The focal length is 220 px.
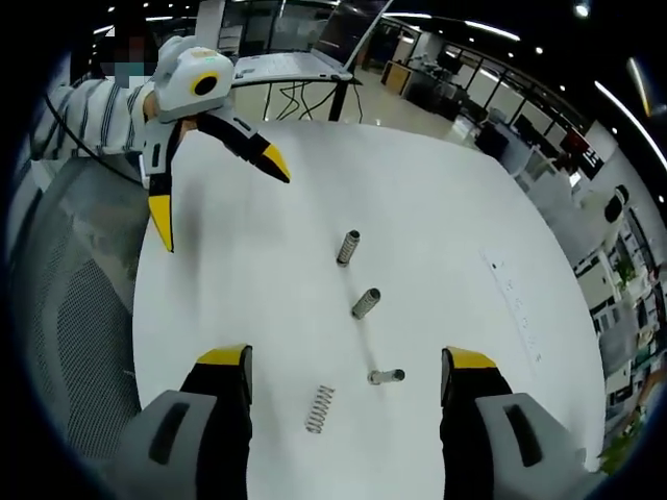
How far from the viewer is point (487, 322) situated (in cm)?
28.4

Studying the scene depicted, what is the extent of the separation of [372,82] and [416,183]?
5.071m

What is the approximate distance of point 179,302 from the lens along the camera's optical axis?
7.83 inches

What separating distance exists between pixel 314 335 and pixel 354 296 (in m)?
0.069

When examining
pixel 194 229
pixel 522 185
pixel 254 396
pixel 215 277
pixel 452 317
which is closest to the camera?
pixel 254 396

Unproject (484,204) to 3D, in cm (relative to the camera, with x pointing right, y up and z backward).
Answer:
(37.2, 13.1, -48.2)

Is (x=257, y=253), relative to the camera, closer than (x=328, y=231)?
Yes

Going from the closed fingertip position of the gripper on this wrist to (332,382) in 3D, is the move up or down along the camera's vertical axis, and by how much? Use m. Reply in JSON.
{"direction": "down", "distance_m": 0.070}

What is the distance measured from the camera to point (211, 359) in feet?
0.241

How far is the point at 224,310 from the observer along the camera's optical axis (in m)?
0.212

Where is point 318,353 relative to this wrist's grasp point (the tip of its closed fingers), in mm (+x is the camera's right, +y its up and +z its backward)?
(-29, -42, -88)

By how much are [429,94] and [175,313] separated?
5099mm

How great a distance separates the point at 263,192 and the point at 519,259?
56.4cm

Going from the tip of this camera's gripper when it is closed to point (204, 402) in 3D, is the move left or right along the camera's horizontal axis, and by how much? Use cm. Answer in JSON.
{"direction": "left", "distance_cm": 4.8}

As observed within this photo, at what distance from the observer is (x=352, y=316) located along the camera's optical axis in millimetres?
246

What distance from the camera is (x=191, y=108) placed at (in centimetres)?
13.7

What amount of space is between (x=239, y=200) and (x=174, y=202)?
4.50 inches

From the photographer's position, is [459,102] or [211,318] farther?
[459,102]

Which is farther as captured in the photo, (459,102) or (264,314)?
(459,102)

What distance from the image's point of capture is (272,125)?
0.445 metres

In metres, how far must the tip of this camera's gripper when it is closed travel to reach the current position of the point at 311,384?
0.104

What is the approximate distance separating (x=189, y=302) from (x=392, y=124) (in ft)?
9.797

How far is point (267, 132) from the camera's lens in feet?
1.380

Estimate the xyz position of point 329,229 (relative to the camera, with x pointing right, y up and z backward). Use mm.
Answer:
(-17, 35, -307)

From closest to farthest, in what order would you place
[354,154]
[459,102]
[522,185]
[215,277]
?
[215,277], [354,154], [522,185], [459,102]

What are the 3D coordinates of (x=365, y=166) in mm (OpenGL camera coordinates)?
(47, 180, -422)

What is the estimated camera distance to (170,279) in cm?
20.9
